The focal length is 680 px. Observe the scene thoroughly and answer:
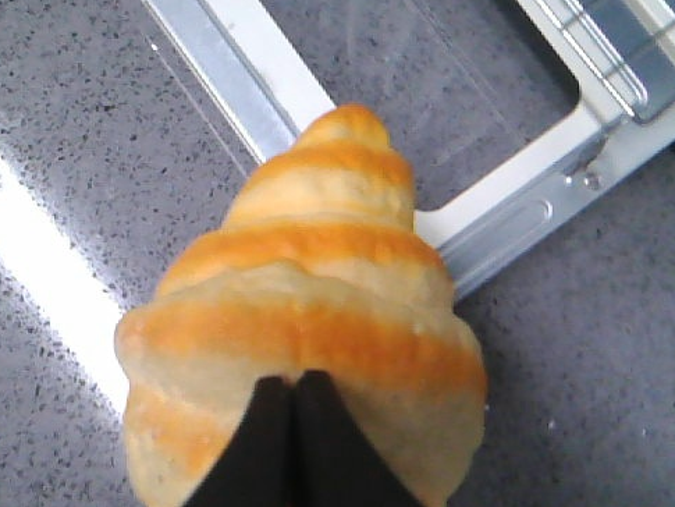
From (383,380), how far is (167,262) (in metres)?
0.195

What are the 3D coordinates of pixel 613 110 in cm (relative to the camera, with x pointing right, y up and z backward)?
(11.3, 5.9, -28.7)

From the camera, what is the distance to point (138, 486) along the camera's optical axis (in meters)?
0.127

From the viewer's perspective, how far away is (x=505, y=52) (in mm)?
326

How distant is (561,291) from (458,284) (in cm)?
6.7

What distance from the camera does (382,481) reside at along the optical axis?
3.22 inches

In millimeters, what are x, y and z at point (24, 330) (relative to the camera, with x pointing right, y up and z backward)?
(-133, -33, -286)

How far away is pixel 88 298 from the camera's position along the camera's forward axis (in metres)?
0.291

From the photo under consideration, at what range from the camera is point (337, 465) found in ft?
0.278

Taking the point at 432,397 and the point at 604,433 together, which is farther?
the point at 604,433

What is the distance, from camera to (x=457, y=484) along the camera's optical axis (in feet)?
0.448

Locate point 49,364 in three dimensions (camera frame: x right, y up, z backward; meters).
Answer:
(-0.122, -0.047, -0.286)

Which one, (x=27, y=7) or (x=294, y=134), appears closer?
(x=294, y=134)

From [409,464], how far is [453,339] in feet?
0.083

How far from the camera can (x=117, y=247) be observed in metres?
0.295

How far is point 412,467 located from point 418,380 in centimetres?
1.6

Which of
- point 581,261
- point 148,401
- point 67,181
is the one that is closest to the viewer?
point 148,401

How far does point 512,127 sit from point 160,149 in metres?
0.162

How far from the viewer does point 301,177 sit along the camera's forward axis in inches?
5.84

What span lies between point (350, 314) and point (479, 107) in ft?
0.731

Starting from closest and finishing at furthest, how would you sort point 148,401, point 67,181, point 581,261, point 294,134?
1. point 148,401
2. point 294,134
3. point 67,181
4. point 581,261

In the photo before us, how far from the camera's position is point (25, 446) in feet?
0.921
